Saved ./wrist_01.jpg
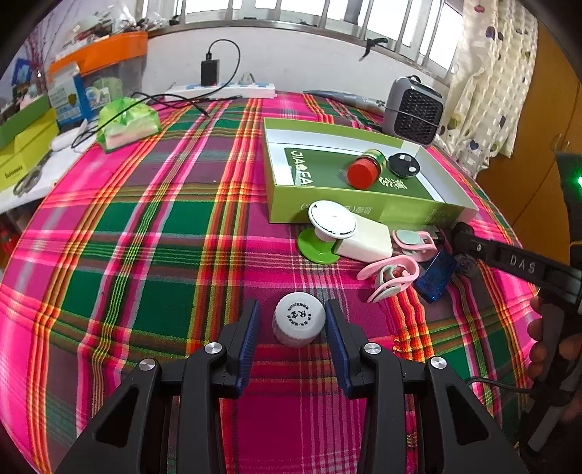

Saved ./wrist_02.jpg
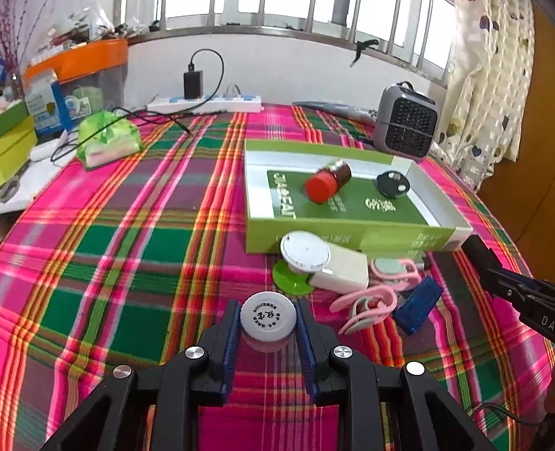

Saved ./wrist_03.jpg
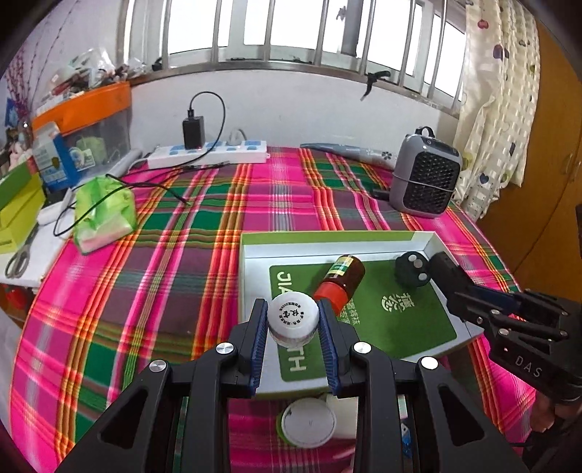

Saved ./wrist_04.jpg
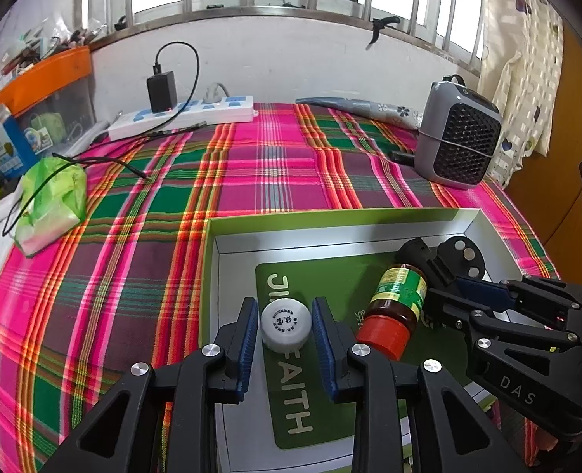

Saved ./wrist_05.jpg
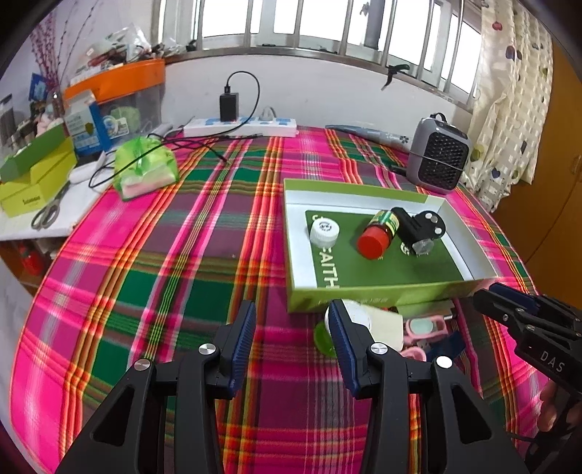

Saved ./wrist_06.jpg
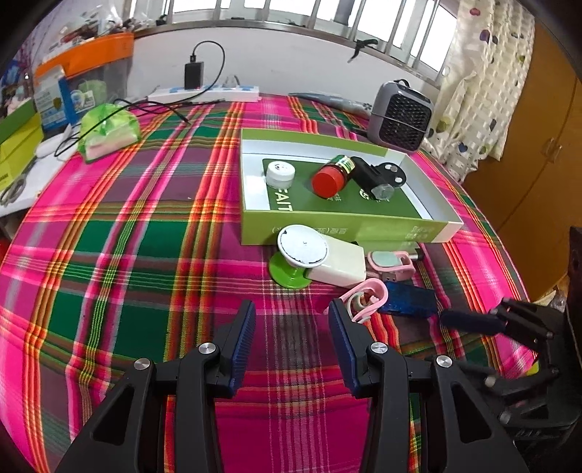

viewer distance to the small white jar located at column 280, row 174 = 20cm
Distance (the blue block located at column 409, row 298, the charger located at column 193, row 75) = 54cm
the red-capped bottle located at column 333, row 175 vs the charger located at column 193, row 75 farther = the charger
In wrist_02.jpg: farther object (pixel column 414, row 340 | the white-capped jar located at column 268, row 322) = pixel column 414, row 340
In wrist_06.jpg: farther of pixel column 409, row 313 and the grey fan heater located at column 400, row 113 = the grey fan heater located at column 400, row 113
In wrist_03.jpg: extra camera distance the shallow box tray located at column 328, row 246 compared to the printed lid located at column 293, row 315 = 13cm
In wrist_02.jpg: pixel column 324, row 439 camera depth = 9cm
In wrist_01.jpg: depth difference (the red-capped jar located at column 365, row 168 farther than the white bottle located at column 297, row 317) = 9cm
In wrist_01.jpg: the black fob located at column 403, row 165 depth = 25cm
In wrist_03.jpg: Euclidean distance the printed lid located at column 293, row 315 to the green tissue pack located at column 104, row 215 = 27cm
